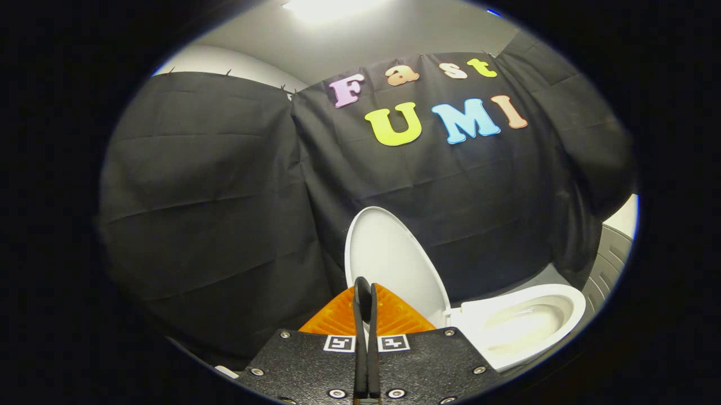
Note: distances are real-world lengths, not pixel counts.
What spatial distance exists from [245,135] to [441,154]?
1.050 meters

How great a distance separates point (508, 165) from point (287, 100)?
5.103 ft

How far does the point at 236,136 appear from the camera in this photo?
68.6cm

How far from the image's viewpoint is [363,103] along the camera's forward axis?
949 millimetres

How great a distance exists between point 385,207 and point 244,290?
2.770ft

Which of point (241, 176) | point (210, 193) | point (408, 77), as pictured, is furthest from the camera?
point (408, 77)

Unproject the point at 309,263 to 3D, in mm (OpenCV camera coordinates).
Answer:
(-319, 331, 920)

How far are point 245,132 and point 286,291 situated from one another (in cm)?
96.3

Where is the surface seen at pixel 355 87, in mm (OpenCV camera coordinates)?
(-85, -915, 948)

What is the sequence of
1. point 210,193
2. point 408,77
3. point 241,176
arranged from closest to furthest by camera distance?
point 210,193 → point 241,176 → point 408,77

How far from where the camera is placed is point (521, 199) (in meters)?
0.811

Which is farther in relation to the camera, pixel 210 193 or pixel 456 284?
pixel 456 284

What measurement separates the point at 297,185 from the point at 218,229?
1.754 feet

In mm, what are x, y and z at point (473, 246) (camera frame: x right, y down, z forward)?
(597, 241, 917)

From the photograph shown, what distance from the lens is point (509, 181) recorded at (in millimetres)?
819

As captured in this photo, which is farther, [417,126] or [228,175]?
[417,126]

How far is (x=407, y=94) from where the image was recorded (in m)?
0.887

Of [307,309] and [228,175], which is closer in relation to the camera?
[228,175]

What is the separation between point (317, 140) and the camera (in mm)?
989

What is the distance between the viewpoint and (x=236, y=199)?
0.667 m

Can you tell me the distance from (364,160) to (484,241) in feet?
2.829

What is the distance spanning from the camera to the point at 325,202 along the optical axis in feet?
3.337

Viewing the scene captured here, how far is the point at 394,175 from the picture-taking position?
957 millimetres
